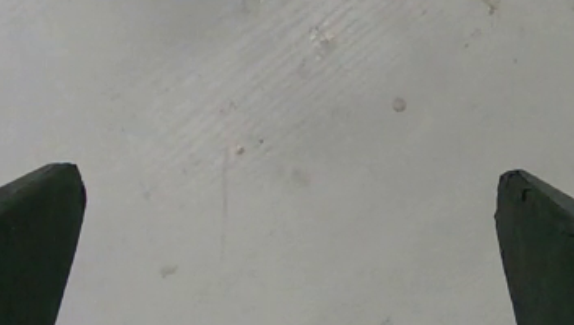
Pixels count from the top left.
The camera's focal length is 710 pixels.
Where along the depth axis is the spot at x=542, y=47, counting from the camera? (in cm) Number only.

32.4

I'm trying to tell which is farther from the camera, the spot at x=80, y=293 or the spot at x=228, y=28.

spot at x=80, y=293

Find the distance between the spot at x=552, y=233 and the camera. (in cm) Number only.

11.3

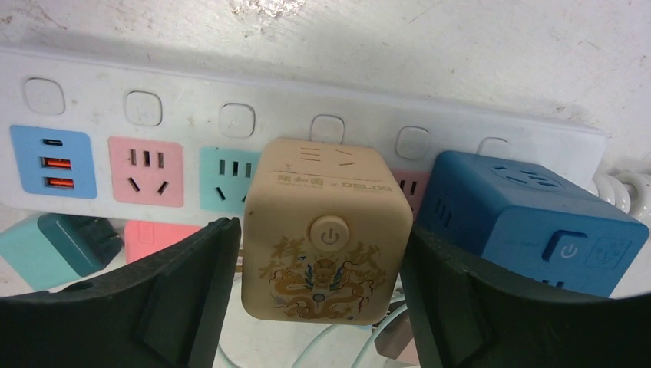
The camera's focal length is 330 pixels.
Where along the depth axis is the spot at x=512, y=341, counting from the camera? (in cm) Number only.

6.0

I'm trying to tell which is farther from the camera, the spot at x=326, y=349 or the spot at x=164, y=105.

spot at x=326, y=349

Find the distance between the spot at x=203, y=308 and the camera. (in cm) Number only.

10.6

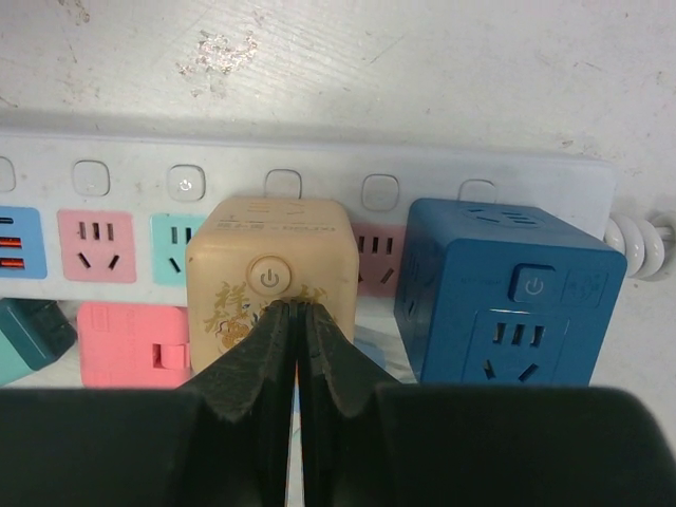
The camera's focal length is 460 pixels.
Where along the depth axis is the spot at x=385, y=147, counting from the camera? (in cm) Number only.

21.5

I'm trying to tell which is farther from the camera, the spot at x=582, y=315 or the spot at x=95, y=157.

spot at x=95, y=157

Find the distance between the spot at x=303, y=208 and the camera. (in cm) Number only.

17.8

